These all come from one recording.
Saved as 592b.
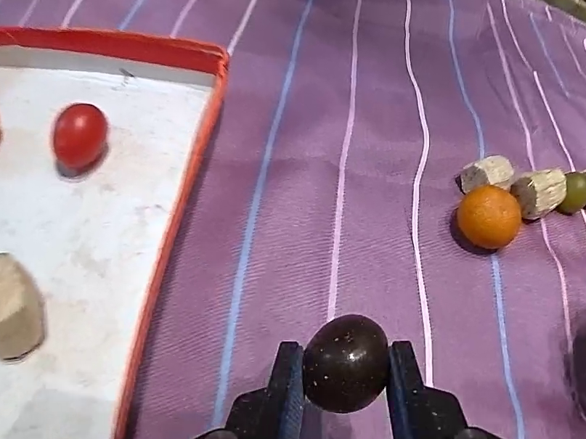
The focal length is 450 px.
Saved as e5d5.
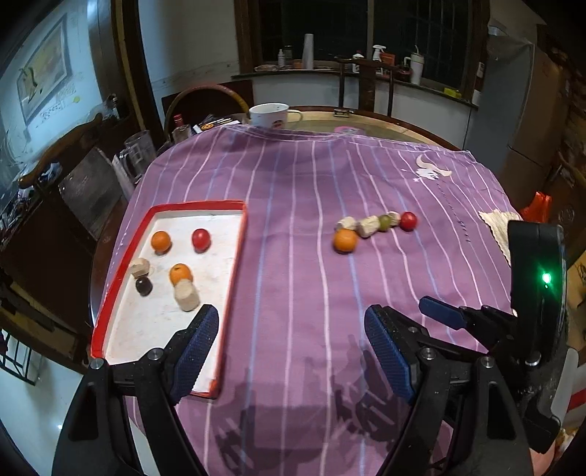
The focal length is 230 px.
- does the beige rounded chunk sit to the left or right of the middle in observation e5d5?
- Left
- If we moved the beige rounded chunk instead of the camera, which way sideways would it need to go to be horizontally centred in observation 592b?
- Right
